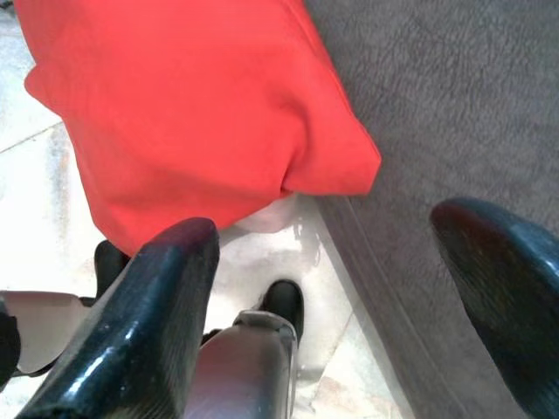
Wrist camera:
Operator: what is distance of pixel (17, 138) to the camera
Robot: 69.9 centimetres
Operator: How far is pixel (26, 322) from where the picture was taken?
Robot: 36.8 centimetres
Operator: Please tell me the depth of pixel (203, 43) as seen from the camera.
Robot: 18.3 centimetres
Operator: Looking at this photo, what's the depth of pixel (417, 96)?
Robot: 19.8 centimetres
